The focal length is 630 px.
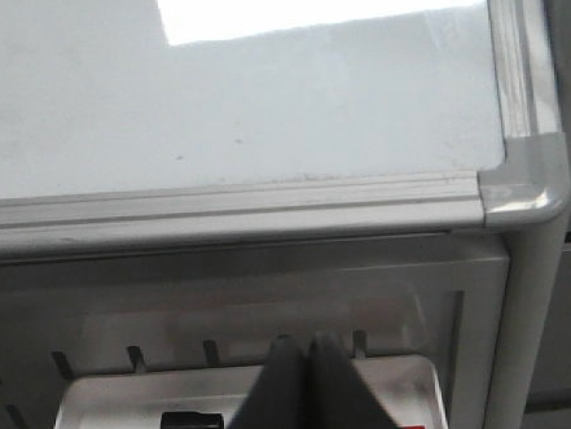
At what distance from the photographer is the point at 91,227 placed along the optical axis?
0.749 ft

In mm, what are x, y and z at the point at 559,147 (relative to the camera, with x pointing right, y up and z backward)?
(98, 24, -224)

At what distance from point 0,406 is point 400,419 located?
22.3 centimetres

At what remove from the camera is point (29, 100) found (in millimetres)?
239

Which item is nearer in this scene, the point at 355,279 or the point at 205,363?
the point at 355,279

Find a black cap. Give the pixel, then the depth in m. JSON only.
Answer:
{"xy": [192, 424], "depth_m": 0.339}

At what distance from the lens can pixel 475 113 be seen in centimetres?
23.0

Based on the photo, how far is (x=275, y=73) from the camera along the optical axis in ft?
0.776

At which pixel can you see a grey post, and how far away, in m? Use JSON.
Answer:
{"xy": [539, 305], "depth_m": 0.303}

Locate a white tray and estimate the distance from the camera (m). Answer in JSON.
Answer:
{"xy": [99, 415], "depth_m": 0.347}

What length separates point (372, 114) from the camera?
23.2cm

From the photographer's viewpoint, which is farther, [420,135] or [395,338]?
[395,338]

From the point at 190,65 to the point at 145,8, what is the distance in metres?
0.029

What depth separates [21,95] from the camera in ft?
0.786

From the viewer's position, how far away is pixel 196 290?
0.304 metres

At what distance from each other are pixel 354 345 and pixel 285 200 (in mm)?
144

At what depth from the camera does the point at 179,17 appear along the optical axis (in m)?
0.242

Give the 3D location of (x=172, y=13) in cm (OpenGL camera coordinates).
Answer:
(-4.2, 7.6, -24.2)

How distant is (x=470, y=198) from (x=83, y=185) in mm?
139

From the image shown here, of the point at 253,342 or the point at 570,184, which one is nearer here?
the point at 570,184
